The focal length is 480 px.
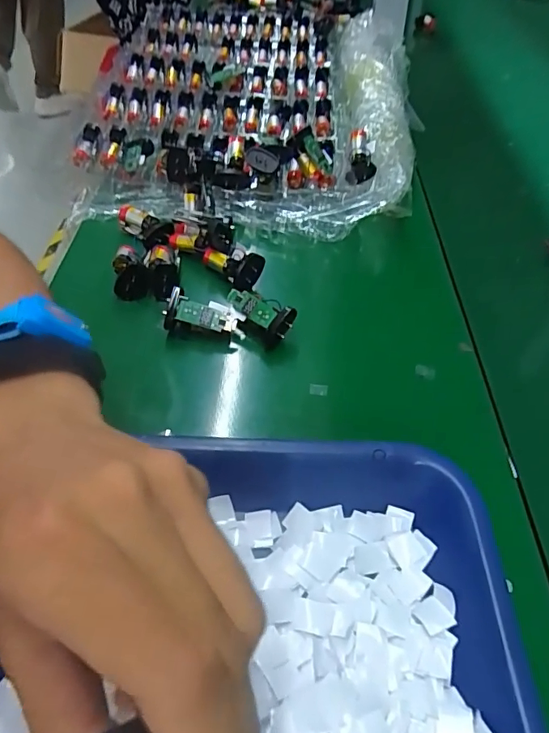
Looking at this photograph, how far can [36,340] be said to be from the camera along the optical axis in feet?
0.710

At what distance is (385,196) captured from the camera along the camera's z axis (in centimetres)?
43.0

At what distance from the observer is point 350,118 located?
23.62 inches

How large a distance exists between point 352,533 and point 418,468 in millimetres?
51

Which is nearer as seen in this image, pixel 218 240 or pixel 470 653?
pixel 470 653

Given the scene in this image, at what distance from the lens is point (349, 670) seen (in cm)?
22.7

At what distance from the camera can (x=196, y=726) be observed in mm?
98

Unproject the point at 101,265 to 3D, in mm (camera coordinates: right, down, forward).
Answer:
(-151, -88, 420)

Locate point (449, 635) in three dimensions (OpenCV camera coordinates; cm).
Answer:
(8.3, 12.7, 23.1)

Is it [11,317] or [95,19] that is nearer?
[11,317]

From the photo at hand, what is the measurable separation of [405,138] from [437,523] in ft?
1.338

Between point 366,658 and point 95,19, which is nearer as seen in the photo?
point 366,658

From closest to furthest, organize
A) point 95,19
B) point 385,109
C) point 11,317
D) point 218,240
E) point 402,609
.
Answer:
1. point 11,317
2. point 402,609
3. point 218,240
4. point 385,109
5. point 95,19

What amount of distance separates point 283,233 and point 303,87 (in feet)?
0.999

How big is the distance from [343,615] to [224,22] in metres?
0.897

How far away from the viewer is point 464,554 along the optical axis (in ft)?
0.812

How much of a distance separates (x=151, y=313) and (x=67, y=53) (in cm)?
222.4

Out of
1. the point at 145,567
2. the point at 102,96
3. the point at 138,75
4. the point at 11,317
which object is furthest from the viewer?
the point at 138,75

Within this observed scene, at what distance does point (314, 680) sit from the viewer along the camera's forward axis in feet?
0.718

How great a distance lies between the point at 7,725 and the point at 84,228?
0.377 m

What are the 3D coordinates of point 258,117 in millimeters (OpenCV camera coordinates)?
(-19, -296, 567)

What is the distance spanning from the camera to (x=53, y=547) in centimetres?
10.9

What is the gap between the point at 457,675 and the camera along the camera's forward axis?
22.3 centimetres
